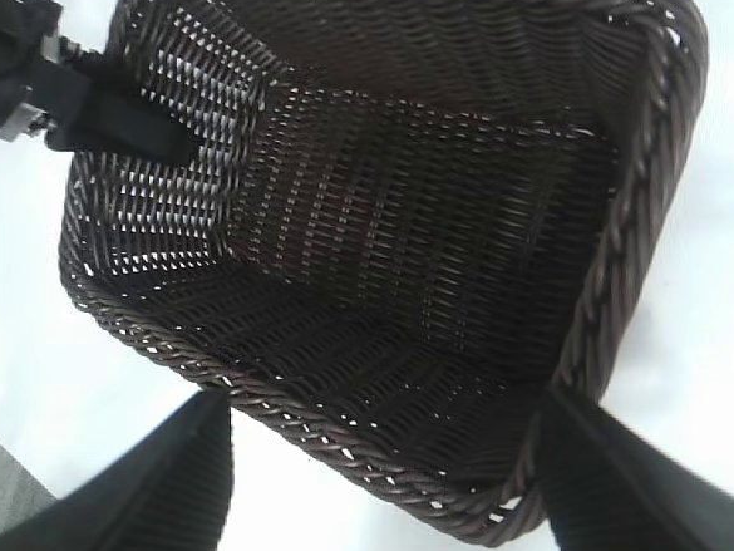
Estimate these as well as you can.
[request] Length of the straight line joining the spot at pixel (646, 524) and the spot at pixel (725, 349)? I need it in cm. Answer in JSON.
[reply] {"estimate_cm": 22.4}
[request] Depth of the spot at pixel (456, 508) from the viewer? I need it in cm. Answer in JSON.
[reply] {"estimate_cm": 21.2}
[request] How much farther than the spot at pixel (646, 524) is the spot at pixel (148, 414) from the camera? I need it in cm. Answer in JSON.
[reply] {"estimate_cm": 34.6}
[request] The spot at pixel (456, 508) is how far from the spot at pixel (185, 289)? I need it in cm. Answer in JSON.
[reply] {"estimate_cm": 19.6}
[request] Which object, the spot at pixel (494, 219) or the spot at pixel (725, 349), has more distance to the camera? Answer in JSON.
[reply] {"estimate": "spot at pixel (494, 219)"}
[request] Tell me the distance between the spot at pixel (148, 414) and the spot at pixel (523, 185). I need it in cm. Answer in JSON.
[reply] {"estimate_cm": 28.0}
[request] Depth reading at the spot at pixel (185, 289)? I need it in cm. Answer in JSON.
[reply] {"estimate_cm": 34.5}
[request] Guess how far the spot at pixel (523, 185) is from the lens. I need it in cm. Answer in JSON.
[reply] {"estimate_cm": 31.1}
